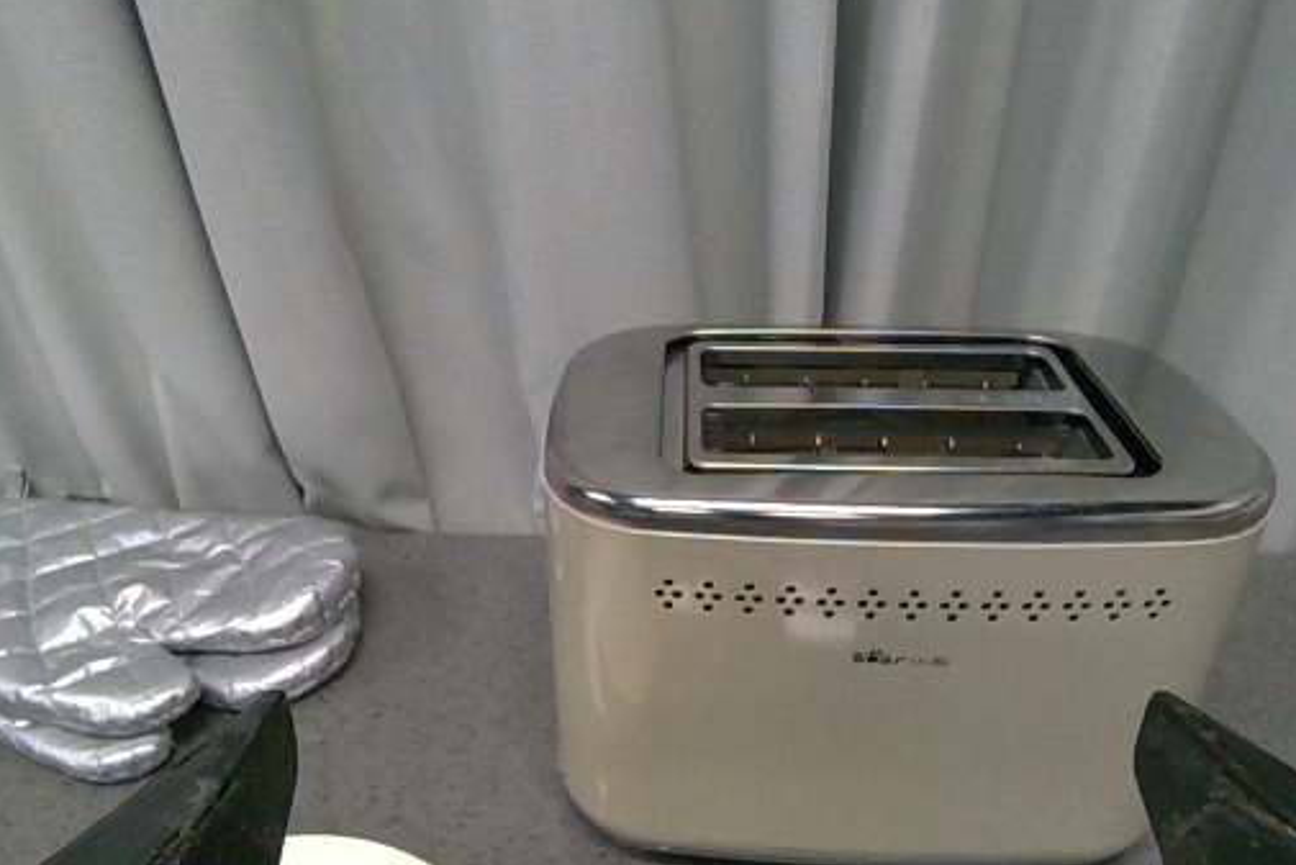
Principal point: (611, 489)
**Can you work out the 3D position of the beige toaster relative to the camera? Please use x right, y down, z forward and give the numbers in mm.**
(86, 29, 328)

